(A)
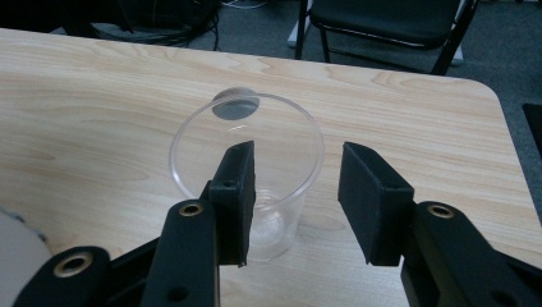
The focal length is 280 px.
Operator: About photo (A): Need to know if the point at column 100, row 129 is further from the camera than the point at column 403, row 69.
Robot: No
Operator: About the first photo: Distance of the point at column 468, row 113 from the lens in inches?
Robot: 10.1
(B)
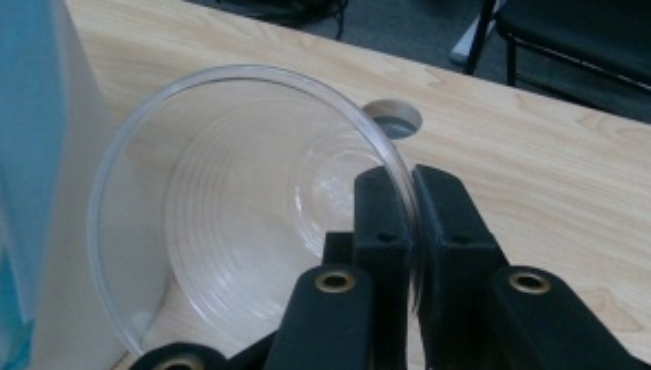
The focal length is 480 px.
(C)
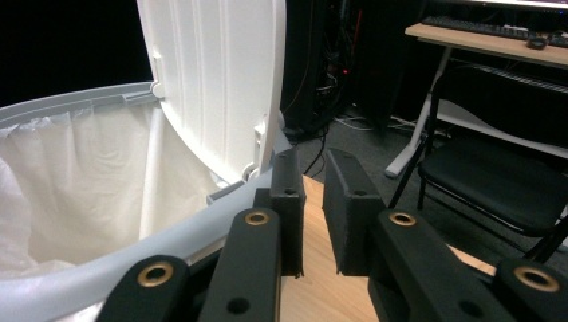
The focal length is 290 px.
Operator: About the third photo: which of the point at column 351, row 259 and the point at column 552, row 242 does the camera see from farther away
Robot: point at column 552, row 242
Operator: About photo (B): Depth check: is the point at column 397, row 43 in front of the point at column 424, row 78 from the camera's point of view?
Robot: No
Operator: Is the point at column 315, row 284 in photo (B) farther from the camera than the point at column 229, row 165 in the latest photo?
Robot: No
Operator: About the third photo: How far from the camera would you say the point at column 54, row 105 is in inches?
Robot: 8.5
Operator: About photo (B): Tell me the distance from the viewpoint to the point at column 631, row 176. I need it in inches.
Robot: 12.6
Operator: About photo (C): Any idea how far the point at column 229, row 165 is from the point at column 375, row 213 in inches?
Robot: 5.1
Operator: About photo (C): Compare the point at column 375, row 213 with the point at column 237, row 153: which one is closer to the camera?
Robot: point at column 375, row 213
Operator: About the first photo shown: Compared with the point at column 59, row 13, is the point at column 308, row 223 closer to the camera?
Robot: Yes
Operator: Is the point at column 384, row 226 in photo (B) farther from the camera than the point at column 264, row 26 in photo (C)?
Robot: No
